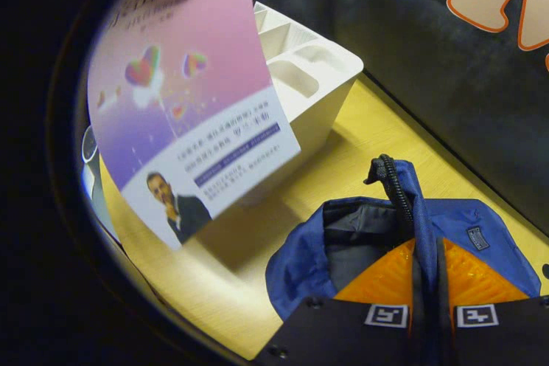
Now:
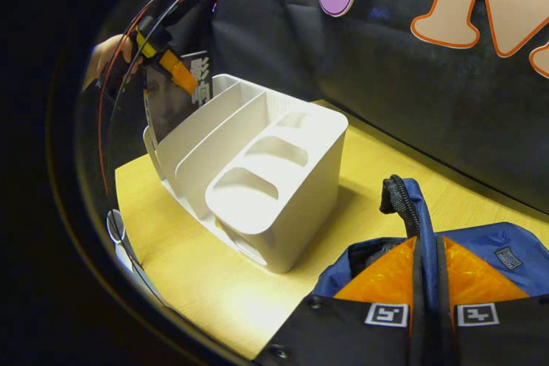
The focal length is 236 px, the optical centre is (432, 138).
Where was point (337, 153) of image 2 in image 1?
[343, 94]
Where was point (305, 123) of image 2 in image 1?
[321, 58]
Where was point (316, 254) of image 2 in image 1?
[287, 193]
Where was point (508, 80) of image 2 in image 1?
[520, 72]
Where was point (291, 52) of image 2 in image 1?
out of view
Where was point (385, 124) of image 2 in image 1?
[388, 84]
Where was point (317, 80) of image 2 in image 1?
[335, 26]
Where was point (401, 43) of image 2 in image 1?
[431, 11]
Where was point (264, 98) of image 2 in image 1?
[287, 28]
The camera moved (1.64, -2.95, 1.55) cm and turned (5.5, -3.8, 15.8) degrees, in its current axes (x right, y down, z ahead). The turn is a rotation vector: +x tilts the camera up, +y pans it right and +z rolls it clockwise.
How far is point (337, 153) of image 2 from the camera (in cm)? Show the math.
Same point in image 1: (343, 94)
Lens distortion: too large to triangulate
Estimated depth ≈ 36.6 cm
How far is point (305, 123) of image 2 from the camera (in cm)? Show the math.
Same point in image 1: (321, 58)
Lens distortion: too large to triangulate
Estimated depth ≈ 35.9 cm
